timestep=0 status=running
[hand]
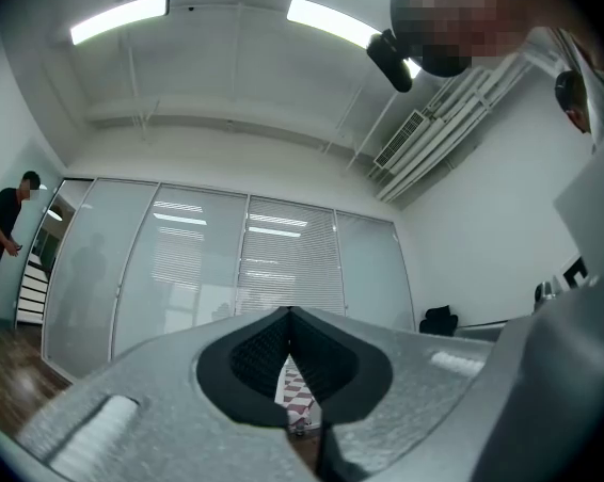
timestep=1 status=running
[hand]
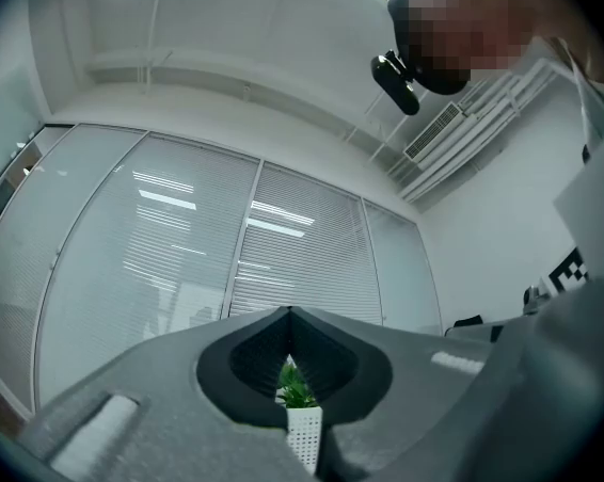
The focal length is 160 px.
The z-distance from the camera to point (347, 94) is 1.60 metres.
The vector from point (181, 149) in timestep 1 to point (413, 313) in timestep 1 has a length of 2.53 metres.
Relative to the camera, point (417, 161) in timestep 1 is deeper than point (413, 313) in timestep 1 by 0.45 metres.
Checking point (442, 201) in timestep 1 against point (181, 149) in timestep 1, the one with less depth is point (181, 149) in timestep 1.
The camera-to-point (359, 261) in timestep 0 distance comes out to 1.92 metres.
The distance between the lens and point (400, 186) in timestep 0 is 2.19 metres.
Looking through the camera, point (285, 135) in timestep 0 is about 2.31 metres away.
